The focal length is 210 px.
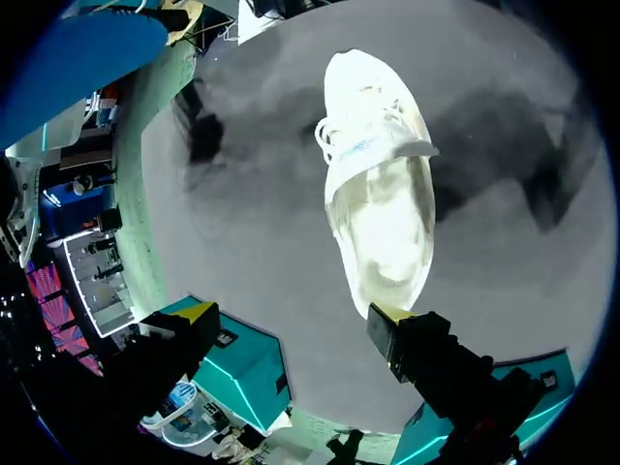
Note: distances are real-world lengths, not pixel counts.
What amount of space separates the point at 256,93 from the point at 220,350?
0.50 metres

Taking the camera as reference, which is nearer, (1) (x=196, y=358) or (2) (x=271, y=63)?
(1) (x=196, y=358)

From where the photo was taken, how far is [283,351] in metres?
0.41

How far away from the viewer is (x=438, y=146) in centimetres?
18.4

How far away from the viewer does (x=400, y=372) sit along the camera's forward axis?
64 mm

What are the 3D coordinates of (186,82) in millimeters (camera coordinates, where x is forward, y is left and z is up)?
(1376, 1157, 1477)

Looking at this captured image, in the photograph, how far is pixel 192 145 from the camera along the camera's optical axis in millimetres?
387

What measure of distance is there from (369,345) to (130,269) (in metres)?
6.33

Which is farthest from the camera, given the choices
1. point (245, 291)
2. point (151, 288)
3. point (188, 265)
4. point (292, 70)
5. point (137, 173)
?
point (151, 288)

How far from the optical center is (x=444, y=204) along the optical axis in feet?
0.65

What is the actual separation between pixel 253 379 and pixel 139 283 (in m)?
5.50

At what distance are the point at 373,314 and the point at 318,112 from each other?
9.88 inches

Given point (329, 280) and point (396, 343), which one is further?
point (329, 280)

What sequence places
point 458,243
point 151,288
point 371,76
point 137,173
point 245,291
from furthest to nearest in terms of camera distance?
point 151,288
point 137,173
point 245,291
point 458,243
point 371,76

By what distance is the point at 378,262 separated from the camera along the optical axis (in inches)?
6.81

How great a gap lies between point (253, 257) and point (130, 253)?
530.9cm

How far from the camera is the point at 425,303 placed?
0.23 meters

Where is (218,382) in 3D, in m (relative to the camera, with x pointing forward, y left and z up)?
(0.520, 0.292, -0.516)

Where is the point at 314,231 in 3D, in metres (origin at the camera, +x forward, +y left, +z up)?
(0.293, -0.016, 0.001)

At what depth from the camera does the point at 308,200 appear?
11.23 inches

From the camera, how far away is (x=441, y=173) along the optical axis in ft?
0.63

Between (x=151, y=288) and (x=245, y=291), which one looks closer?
(x=245, y=291)

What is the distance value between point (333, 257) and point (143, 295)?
5.72 m
